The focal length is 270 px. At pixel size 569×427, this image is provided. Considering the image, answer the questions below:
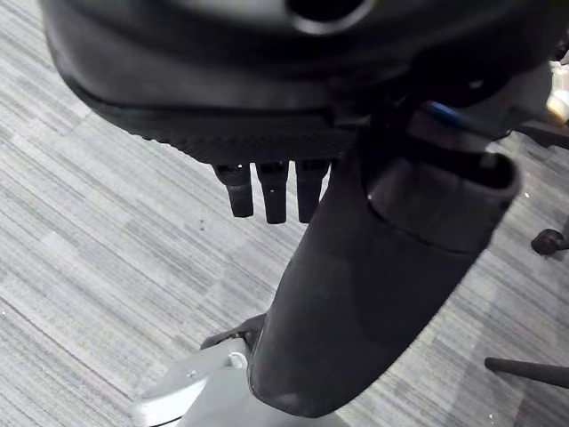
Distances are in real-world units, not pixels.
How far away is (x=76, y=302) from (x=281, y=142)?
0.69m

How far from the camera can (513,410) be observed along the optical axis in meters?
0.62

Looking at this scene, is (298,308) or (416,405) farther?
(416,405)

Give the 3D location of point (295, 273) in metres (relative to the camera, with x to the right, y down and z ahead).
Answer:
(0.000, 0.014, 0.079)

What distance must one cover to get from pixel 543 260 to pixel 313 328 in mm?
953

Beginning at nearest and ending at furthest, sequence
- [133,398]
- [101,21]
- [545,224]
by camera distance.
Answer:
1. [101,21]
2. [133,398]
3. [545,224]

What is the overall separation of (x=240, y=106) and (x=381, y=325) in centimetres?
6.1

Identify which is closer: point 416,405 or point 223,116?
point 223,116

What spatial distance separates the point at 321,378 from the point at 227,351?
0.24 metres

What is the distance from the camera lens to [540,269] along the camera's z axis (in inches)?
28.90

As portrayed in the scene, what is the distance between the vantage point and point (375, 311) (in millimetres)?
67

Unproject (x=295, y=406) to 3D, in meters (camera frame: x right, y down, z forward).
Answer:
(-0.001, 0.073, 0.107)

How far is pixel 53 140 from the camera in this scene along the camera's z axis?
653 millimetres

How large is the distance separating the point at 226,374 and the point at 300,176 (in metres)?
0.20

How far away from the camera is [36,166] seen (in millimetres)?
628

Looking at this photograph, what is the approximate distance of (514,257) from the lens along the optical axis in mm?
731

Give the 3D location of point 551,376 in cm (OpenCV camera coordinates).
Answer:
(44.2, 26.5, 45.8)

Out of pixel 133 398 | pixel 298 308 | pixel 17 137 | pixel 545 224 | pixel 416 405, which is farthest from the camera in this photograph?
pixel 545 224

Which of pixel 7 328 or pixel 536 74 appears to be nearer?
pixel 536 74

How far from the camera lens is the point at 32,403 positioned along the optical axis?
49.7 centimetres

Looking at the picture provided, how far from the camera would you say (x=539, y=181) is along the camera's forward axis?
80.3 cm

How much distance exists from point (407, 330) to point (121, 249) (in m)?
0.68

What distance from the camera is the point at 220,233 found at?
2.078ft
